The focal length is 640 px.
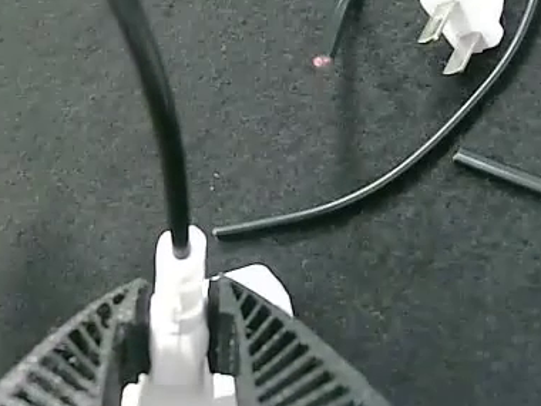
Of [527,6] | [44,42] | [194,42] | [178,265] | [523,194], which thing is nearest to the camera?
[178,265]

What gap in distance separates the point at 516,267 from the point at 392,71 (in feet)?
0.23

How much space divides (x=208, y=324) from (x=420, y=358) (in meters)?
0.06

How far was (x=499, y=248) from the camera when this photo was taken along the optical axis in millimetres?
163

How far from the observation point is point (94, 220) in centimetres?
20.3

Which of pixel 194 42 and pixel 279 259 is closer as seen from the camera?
pixel 279 259

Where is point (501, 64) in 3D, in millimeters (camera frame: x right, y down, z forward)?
(63, -38, 183)

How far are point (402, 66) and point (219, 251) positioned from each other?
7.8 cm

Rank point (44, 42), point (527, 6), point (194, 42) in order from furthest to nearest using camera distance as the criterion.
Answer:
1. point (44, 42)
2. point (194, 42)
3. point (527, 6)

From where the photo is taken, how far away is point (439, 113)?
0.610 feet

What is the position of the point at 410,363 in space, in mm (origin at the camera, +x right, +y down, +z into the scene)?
(33, 38, 155)

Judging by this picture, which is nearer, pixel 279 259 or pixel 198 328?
pixel 198 328

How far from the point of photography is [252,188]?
0.628 feet

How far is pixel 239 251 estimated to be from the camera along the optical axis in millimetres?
182

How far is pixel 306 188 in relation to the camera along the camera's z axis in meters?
0.19

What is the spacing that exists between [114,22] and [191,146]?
0.07 meters

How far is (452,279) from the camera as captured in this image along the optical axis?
0.531 ft

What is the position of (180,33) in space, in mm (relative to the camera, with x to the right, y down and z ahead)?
(-33, -61, 233)

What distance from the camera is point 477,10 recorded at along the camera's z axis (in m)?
0.18

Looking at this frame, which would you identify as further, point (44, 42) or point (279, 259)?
point (44, 42)

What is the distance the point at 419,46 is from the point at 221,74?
64 millimetres

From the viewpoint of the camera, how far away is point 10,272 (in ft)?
0.66

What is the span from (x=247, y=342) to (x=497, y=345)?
0.227 feet
